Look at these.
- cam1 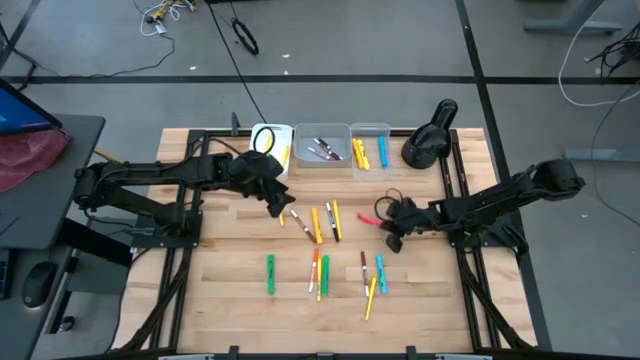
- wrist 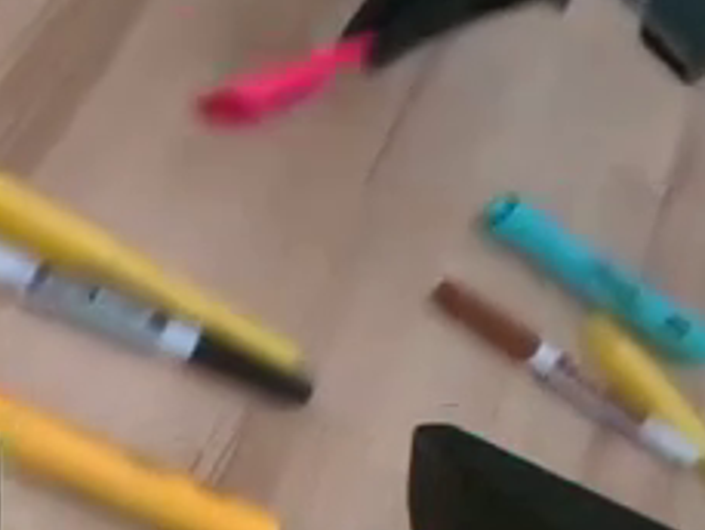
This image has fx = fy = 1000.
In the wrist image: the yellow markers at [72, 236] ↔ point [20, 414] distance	6.8 centimeters
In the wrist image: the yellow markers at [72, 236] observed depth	32.5 centimeters
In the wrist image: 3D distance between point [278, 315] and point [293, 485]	6.3 centimeters
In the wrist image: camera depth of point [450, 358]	41.0 centimeters
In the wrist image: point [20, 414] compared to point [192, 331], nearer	point [20, 414]
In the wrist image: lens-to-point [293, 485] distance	34.7 centimeters
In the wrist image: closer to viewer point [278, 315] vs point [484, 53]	point [278, 315]
